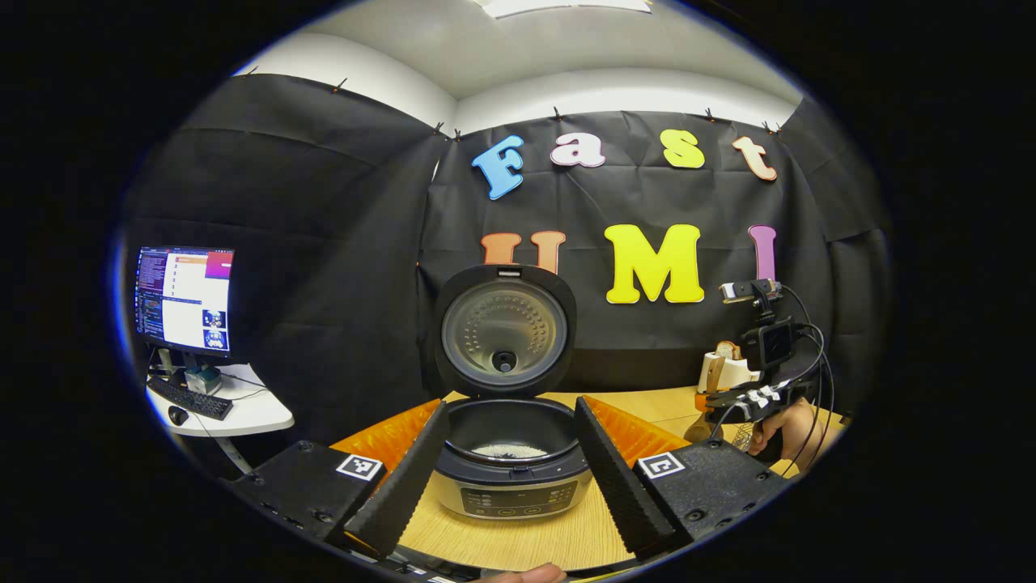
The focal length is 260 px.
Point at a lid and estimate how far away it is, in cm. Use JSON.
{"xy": [505, 306], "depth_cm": 39.7}
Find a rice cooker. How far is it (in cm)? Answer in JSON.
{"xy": [512, 470], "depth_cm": 21.6}
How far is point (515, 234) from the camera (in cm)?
95.3
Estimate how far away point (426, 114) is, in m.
1.215
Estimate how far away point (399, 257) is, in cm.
98.2
